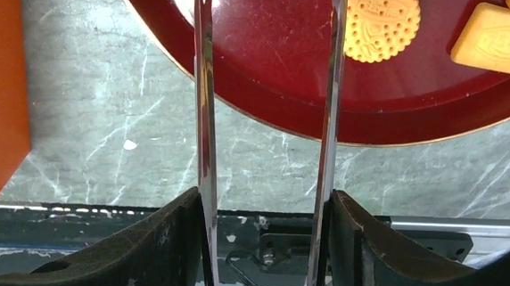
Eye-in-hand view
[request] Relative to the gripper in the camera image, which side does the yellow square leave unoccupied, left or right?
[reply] Left
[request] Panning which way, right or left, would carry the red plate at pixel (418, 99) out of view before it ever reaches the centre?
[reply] Left
